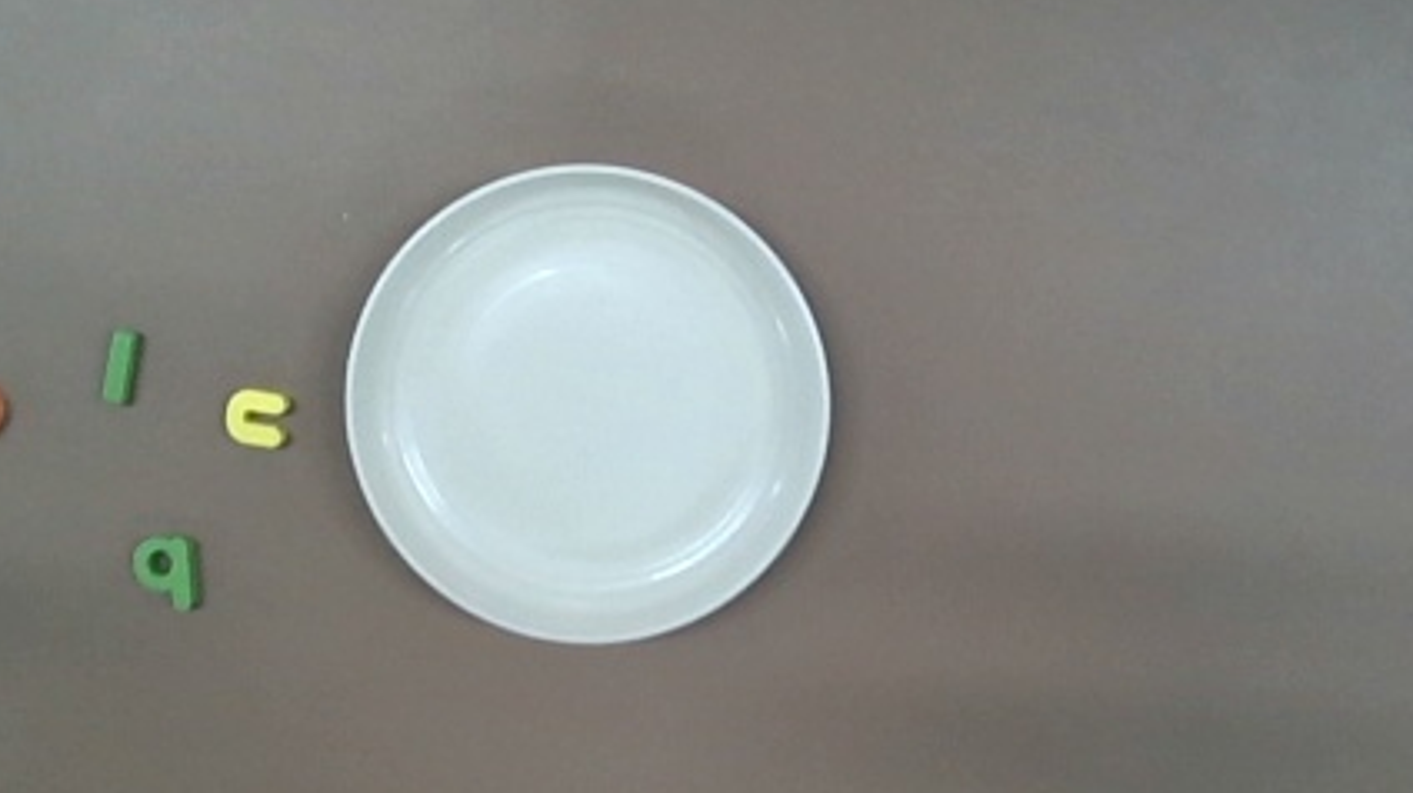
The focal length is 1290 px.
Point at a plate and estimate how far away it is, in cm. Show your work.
Pixel: (584, 378)
Opposite edges: (348, 404), (828, 404)
Apparent size = 828 - 348 = 480 px
Real size: about 19.7 cm
Depth = focal length * real size / apparent size = 1290 * 19.7 / 480 = 52.9 cm
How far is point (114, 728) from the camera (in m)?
0.58
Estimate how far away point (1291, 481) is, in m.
0.56
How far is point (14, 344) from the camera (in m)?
0.55
